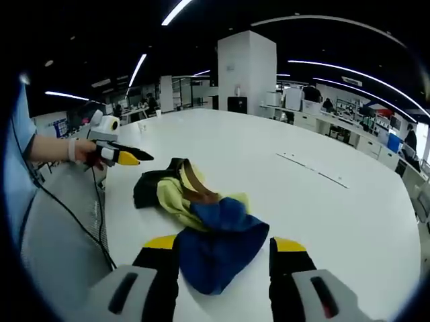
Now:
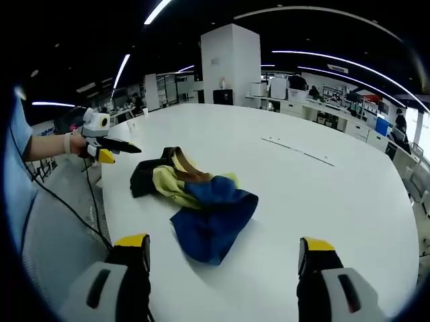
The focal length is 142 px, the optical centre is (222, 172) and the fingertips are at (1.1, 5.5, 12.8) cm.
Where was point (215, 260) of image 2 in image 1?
[217, 290]
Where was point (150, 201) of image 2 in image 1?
[152, 214]
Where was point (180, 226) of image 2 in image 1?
[182, 247]
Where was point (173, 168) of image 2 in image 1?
[180, 182]
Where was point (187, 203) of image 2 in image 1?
[191, 223]
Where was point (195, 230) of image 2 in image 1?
[198, 255]
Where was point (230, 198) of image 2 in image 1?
[239, 225]
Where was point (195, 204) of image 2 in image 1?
[201, 227]
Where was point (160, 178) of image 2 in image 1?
[165, 193]
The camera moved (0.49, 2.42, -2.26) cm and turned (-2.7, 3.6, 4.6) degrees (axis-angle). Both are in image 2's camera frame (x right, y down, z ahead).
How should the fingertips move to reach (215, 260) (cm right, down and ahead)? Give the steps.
Same point in image 1: (217, 290)
Lens distortion: too large to triangulate
Depth ≈ 15.3 cm
Right of the camera ≈ -0.9 cm
Down from the camera ≈ 11.0 cm
From the fingertips = (right, down, depth) - fingertips = (-0.9, 11.0, 15.3) - (1.1, 5.5, 12.8) = (-2.0, 5.5, 2.5) cm
If I closed now, would that point be between the fingertips? no
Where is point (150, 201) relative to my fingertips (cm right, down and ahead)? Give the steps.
Same point in image 1: (152, 214)
Lens distortion: too large to triangulate
Depth ≈ 27.2 cm
Right of the camera ≈ -15.5 cm
Down from the camera ≈ 6.2 cm
From the fingertips = (right, down, depth) - fingertips = (-15.5, 6.2, 27.2) - (1.1, 5.5, 12.8) = (-16.6, 0.7, 14.4) cm
If I closed now, would that point be between the fingertips? no
